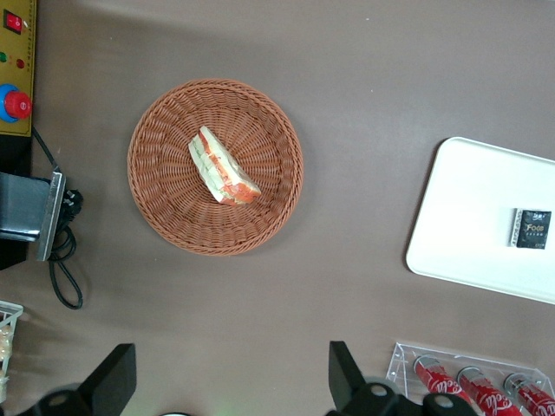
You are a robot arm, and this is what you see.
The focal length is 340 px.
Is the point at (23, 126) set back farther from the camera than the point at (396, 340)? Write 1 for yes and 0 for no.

0

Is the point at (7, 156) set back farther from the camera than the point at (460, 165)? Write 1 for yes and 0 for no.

0

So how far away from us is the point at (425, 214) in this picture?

630 mm.

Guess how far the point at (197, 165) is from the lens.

Roughly 565 mm.

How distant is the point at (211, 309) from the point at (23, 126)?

Somewhere around 453 mm.

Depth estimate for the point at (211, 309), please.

It's 648 mm away.

